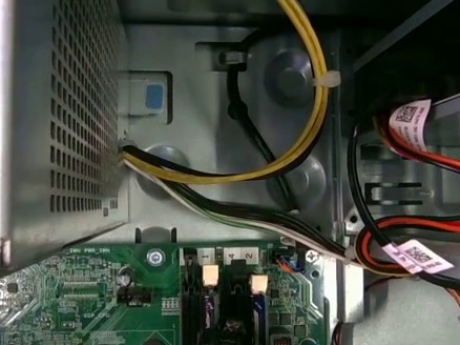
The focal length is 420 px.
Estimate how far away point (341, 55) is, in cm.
20.8
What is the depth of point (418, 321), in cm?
21.3
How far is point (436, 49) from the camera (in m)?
0.142
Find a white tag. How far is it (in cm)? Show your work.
Position in the image: (409, 118)
Opposite edges: (406, 142), (411, 102)
Span in the image = sqrt((411 - 406)^2 + (142 - 102)^2) = 40 px
Actual span ≈ 1.4 cm
Depth = focal length * actual span / span in the image = 420 * 1.4 / 40 = 14.7 cm
